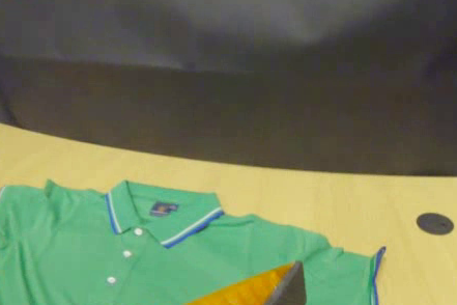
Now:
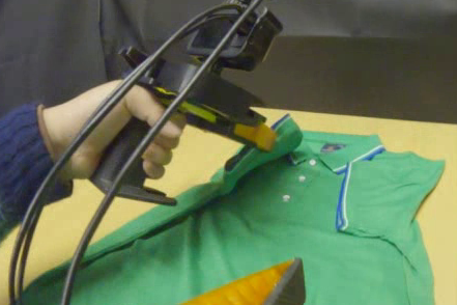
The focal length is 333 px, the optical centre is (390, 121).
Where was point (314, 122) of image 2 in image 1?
[146, 171]
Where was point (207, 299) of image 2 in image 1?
on the gripper
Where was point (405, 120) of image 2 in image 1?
[249, 169]
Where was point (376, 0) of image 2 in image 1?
[216, 22]
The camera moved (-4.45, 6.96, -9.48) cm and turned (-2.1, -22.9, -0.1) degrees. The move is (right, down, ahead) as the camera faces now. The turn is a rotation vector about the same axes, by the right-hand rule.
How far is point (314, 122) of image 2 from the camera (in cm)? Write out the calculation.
In image 1: (146, 171)
Lens distortion: too large to triangulate
Depth ≈ 63.7 cm
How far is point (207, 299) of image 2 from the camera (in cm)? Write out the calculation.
In image 1: it moves with the camera, so can't triangulate
Depth ≈ 9.5 cm
